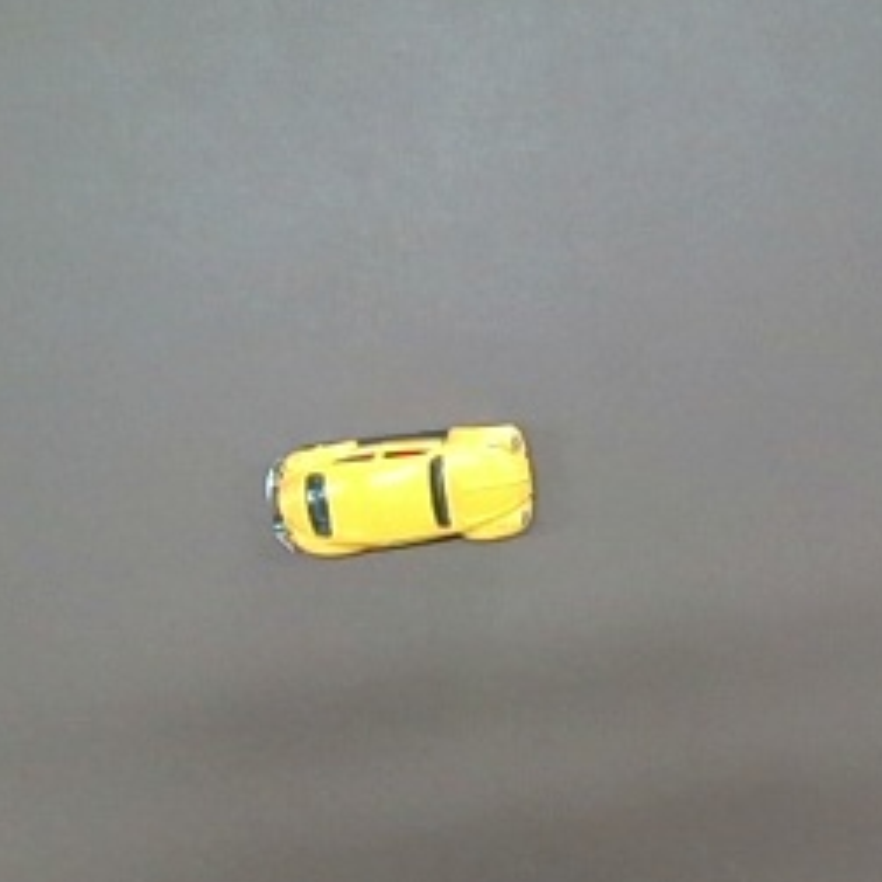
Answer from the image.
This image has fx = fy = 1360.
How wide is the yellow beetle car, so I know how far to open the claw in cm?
About 4.6 cm

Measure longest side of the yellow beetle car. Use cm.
About 10.7 cm

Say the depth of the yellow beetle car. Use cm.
About 55.7 cm

